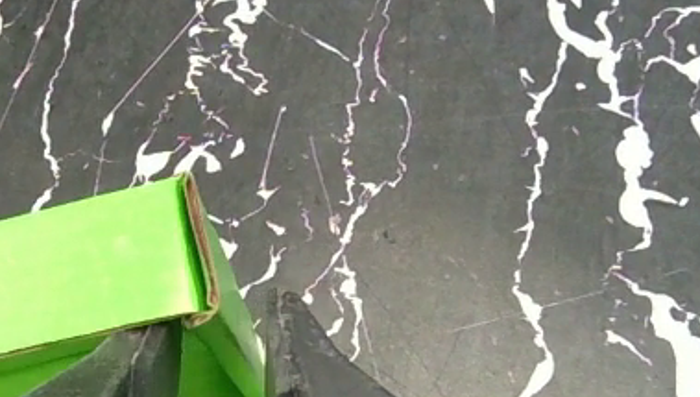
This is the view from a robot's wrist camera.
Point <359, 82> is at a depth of 22.8 cm.
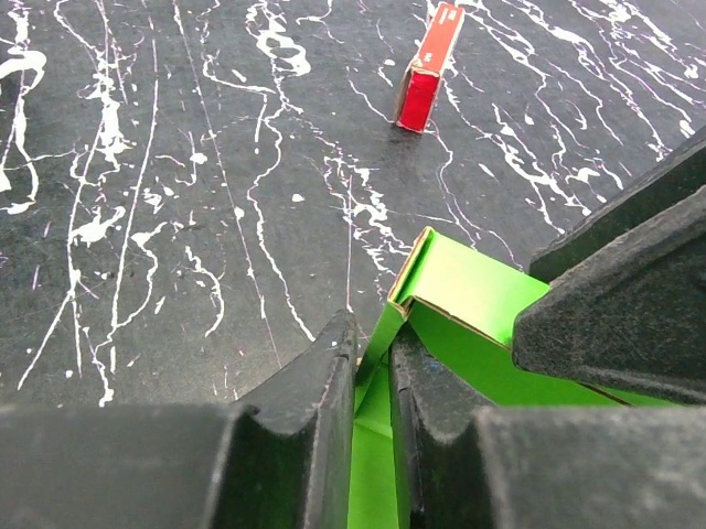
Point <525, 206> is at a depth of 23.8 cm.
